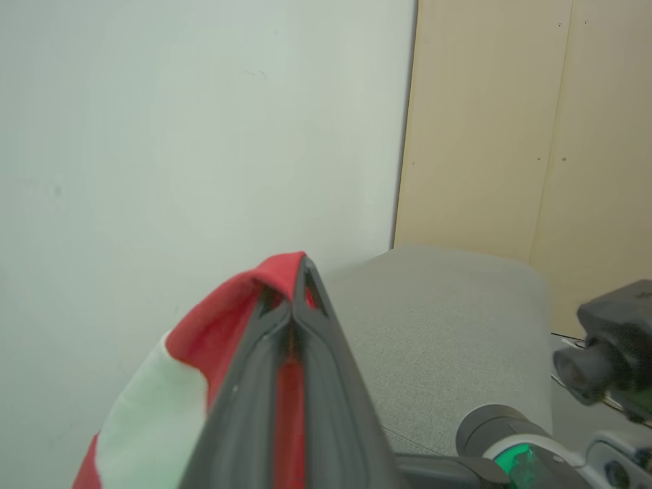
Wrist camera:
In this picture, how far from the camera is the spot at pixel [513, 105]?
~46 in.
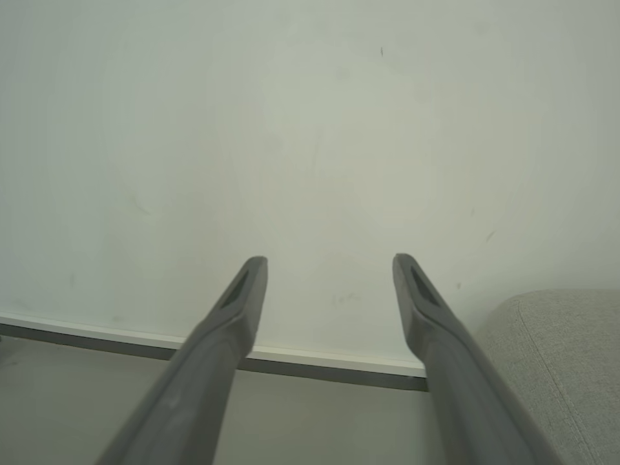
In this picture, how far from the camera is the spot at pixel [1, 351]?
~29 in.
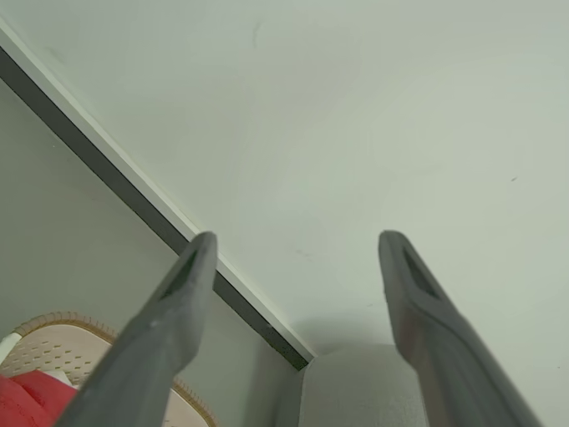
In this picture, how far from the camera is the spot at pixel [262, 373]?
~33 in.
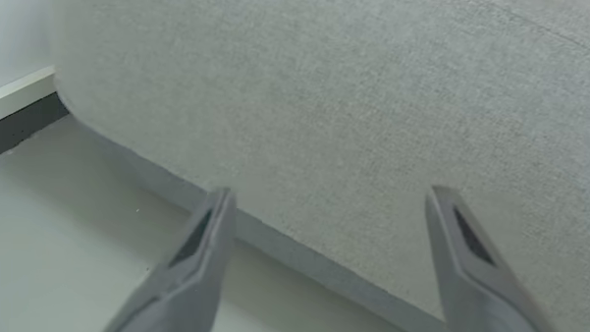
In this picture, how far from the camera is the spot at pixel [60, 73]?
~16 in.
